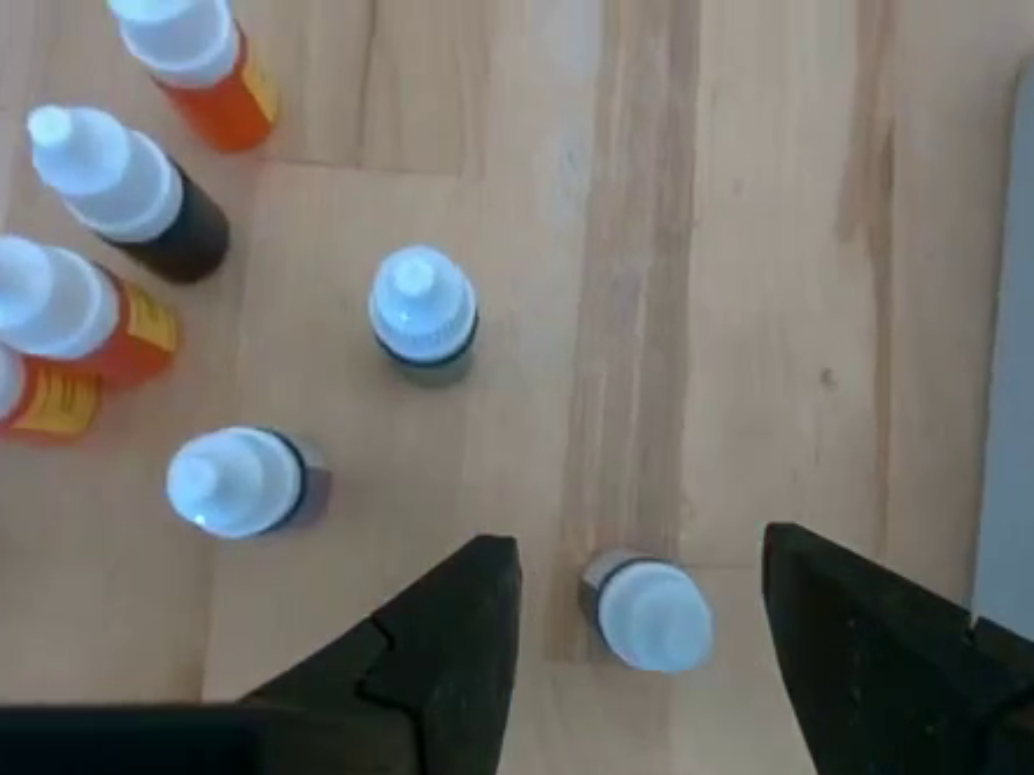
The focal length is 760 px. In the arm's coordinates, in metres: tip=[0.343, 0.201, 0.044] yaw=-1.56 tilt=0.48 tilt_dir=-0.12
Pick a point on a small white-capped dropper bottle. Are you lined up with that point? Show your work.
Small white-capped dropper bottle: pixel (643, 610)
Spot straight below the gripper: (611, 539)
Gap right in the image ≈ 0.002 m
Gap up in the image ≈ -0.010 m
Image right, in the arm's axes = (cos(yaw), sin(yaw)) = (cos(-1.56), sin(-1.56)) = (0.011, -1.000)
Image up, in the arm's axes = (-sin(yaw), cos(yaw)) = (1.000, 0.011)
Move = gap right × image right + gap up × image up = 0.002 × (0.011, -1.000) + (-0.010) × (1.000, 0.011) = (-0.010, -0.002) m
Target = tip + move = (0.343, 0.201) + (-0.010, -0.002) = (0.333, 0.199) m
Length of the move = √((-0.010)² + (-0.002)²) = 0.010 m
Lined up (within 0.02 m)? 0.010 < 0.02, so yes
